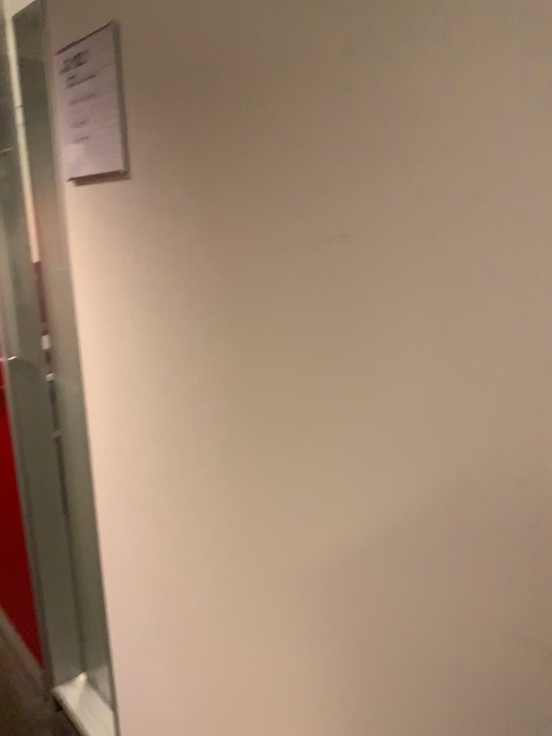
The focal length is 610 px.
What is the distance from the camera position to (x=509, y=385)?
51 centimetres

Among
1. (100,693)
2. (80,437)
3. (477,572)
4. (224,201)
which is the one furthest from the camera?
(100,693)

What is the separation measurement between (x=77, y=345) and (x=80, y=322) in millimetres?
101

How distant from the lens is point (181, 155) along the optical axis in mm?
827

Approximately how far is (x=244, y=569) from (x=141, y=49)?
75cm

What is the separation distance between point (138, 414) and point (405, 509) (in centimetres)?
58

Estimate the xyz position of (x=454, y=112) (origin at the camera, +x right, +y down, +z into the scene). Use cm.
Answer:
(15, -20, 51)

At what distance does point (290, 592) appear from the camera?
80 centimetres

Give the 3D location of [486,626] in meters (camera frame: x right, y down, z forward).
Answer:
(0.20, 0.25, 0.57)

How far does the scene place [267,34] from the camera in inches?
26.1

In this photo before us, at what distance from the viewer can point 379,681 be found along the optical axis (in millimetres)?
696

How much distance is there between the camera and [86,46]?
99 cm

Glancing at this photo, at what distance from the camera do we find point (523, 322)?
49 centimetres

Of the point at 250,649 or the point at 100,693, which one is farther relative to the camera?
the point at 100,693

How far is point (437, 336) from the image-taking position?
1.83 ft

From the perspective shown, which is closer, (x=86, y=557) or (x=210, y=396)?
(x=210, y=396)

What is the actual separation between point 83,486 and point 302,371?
116 centimetres

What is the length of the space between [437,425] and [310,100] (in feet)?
1.15

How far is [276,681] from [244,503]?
10.2 inches

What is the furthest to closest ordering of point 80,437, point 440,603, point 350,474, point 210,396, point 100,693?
point 100,693 → point 80,437 → point 210,396 → point 350,474 → point 440,603

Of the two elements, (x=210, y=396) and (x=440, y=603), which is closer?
(x=440, y=603)

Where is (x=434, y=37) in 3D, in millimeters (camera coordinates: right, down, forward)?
(133, -269, 513)

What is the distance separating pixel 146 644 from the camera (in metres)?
1.21
